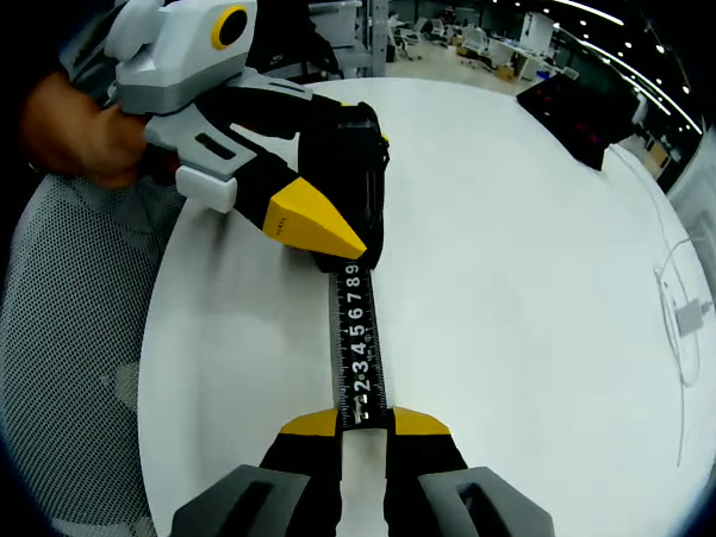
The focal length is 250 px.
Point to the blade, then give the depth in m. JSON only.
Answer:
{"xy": [355, 332], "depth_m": 0.116}

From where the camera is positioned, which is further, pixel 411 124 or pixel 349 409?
pixel 411 124

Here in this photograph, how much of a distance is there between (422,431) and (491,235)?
0.150 m

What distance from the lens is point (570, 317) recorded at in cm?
13.5

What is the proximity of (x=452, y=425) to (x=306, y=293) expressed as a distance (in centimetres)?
11.9

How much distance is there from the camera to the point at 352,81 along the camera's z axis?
363 millimetres

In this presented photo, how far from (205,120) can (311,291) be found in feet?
0.403

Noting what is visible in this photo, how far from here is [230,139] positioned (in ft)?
0.338

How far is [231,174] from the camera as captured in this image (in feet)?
0.312

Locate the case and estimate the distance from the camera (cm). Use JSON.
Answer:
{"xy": [353, 178], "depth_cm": 12.8}

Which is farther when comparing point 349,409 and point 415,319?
point 415,319

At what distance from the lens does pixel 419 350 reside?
0.443 ft

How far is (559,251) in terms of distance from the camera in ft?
0.532

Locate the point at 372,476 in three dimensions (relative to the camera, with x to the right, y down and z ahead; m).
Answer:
(0.007, 0.110, 0.100)

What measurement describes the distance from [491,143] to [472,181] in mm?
89

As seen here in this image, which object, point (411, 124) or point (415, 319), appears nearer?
point (415, 319)

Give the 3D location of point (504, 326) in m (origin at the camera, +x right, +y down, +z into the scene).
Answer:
(0.093, 0.036, 0.137)

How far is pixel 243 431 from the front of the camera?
0.114m

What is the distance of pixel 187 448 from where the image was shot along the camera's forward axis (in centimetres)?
10.5
